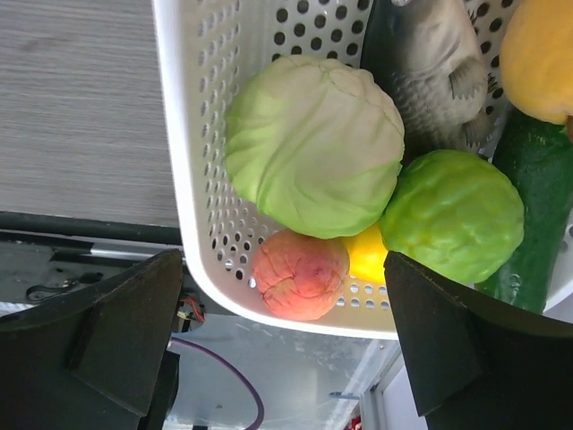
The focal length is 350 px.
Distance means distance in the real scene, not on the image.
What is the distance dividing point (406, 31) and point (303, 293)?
14.3 cm

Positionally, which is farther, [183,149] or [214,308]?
[214,308]

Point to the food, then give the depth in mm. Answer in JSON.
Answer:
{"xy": [308, 143], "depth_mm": 152}

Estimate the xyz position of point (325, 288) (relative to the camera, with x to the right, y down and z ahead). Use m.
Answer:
(0.022, 0.044, 0.206)

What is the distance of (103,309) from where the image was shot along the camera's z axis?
86mm

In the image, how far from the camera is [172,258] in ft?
0.449

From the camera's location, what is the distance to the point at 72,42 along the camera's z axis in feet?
0.681

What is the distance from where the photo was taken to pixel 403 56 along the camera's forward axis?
6.51 inches

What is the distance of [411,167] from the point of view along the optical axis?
0.616 ft

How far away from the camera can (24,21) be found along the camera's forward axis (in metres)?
0.201

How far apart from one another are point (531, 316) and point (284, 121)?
4.47 inches

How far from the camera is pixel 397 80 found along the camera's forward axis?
0.174 metres

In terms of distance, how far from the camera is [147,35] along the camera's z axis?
0.203m

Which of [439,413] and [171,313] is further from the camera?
[171,313]

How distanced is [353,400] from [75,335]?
0.581m

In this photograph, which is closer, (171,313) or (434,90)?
(171,313)

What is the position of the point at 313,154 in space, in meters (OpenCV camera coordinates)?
(0.011, -0.026, 0.153)

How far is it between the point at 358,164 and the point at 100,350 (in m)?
0.117
